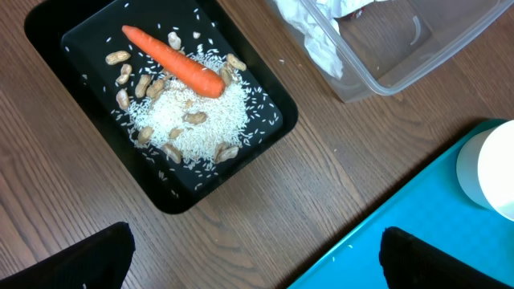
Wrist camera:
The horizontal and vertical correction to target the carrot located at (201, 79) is 6.2 cm to the left and 1.1 cm up.
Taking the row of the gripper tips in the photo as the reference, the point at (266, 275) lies below it.
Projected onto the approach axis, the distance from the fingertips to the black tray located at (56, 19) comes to 25.7 cm.
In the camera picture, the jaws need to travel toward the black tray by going up.
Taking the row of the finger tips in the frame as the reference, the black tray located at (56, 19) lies above it.
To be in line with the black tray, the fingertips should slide 23.0 cm to the left.
